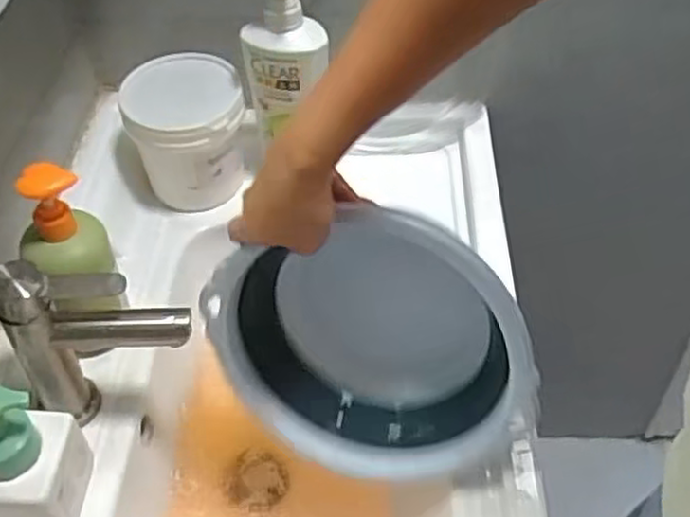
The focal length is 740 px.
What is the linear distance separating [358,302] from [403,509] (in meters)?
0.200

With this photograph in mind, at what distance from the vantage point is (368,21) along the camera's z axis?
372mm

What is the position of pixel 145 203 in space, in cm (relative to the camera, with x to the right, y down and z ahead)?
(-22.2, -6.2, 81.1)

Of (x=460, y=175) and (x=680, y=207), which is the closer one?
(x=460, y=175)

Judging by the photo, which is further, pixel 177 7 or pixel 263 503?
pixel 177 7

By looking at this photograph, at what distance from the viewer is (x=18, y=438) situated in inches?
20.13

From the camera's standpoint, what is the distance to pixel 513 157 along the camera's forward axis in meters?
0.947

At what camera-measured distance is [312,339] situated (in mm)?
738

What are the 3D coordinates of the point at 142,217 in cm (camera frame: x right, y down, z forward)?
(-21.7, -4.4, 78.2)

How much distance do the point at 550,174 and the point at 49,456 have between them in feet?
2.312

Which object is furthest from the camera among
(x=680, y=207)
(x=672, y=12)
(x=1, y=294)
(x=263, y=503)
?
(x=680, y=207)

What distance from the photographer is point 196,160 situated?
2.445 ft

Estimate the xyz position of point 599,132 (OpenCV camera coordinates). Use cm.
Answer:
(31.1, -15.5, 92.5)

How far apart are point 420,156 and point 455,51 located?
1.535 ft

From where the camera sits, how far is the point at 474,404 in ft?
1.875

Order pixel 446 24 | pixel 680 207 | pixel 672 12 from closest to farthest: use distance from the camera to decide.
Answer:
1. pixel 446 24
2. pixel 672 12
3. pixel 680 207

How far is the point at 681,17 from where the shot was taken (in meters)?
0.794

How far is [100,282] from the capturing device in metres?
0.537

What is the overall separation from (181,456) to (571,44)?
59.0 cm

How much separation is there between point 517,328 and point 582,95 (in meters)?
0.464

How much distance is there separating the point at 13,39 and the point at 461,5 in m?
0.582

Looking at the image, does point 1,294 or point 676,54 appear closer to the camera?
point 1,294

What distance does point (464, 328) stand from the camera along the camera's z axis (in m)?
0.761
